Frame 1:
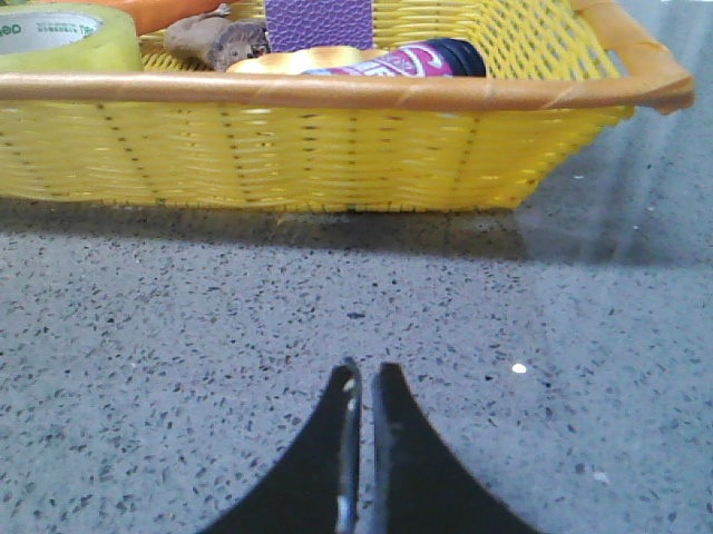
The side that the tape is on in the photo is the left.
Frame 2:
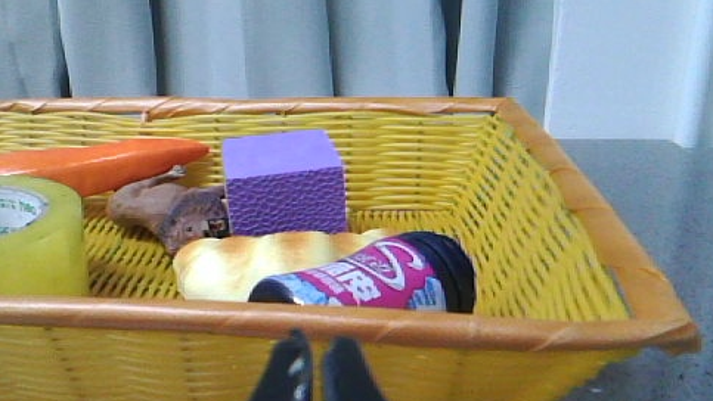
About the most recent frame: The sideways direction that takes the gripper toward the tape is left.
